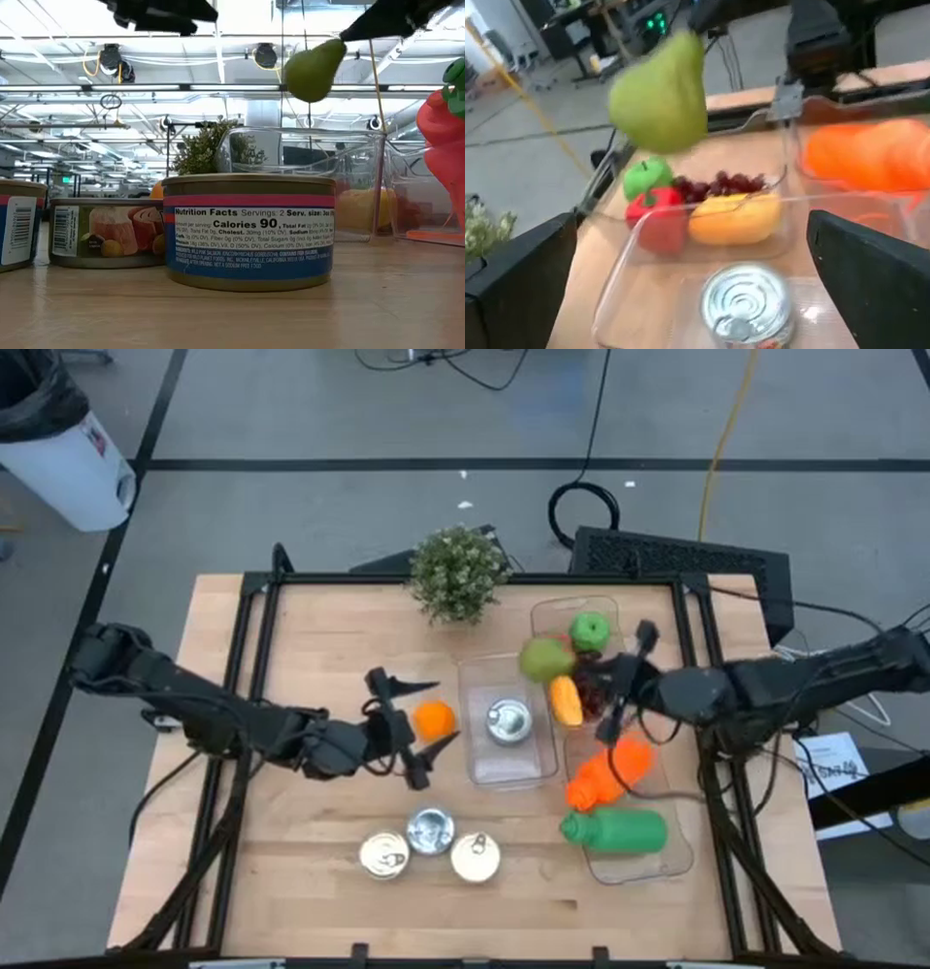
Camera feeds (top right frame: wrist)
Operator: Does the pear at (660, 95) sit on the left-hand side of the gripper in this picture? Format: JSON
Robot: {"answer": true}
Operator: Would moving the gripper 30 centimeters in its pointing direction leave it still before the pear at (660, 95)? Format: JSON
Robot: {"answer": false}
